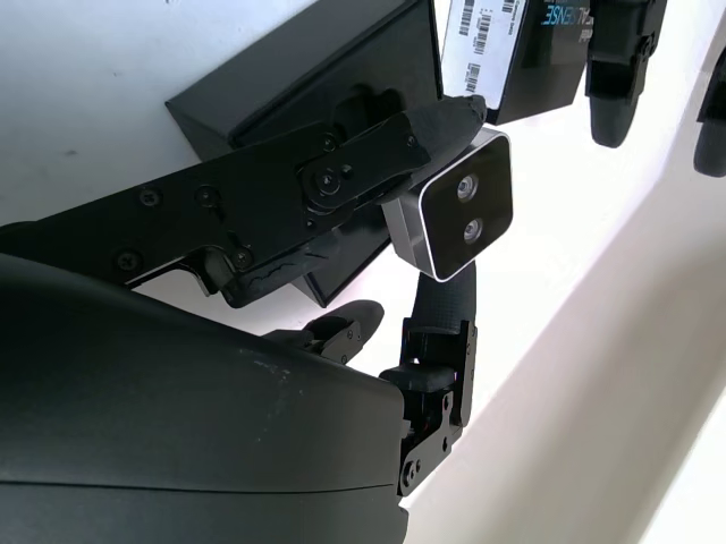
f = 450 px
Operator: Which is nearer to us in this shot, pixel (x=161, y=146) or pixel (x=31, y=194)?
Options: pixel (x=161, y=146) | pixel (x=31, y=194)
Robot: pixel (x=31, y=194)
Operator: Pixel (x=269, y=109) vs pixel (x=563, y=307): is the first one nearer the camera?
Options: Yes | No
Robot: Yes
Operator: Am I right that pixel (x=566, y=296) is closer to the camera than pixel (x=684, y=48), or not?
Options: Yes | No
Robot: No
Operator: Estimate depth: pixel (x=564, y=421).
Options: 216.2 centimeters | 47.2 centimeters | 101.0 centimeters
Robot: 101.0 centimeters
